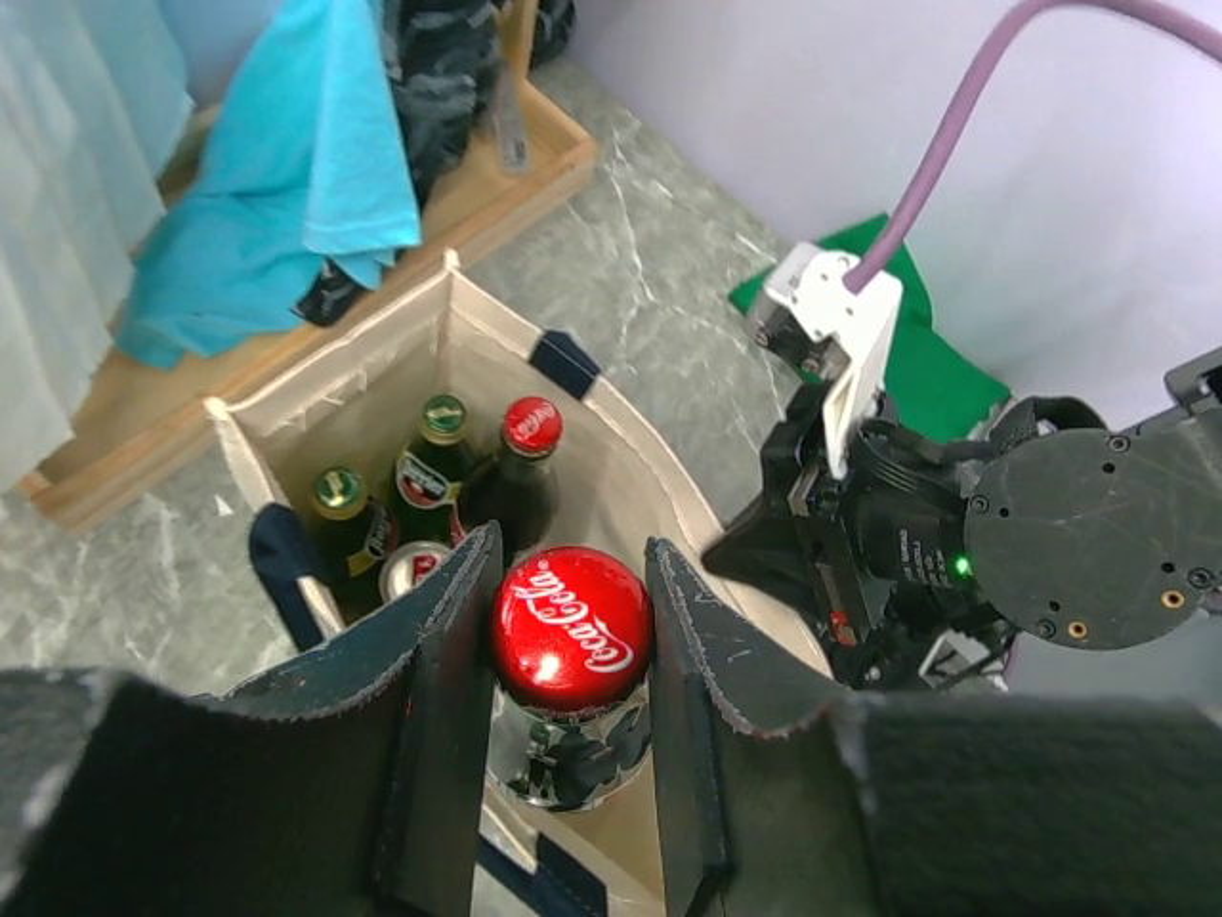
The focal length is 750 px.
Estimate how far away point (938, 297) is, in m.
0.79
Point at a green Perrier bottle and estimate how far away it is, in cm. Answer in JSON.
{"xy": [434, 463], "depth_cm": 47.0}
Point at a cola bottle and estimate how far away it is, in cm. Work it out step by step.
Location: (510, 486)
Edges: (481, 462), (556, 499)
Span in the image = √((556 - 481)² + (499 - 462)²) = 84 px
True span ≈ 4.4 cm
Distance = focal length × true span / span in the image = 750 × 4.4 / 84 = 39.3 cm
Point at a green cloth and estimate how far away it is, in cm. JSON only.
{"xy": [944, 396], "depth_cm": 76.8}
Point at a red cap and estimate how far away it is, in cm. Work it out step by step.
Location: (531, 428)
Edges: (506, 412), (559, 439)
Span in the image = √((559 - 506)² + (439 - 412)²) = 59 px
True span ≈ 2.7 cm
Distance = focal length × true span / span in the image = 750 × 2.7 / 59 = 34.3 cm
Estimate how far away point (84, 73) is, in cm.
42.8
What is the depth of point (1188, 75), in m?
0.54
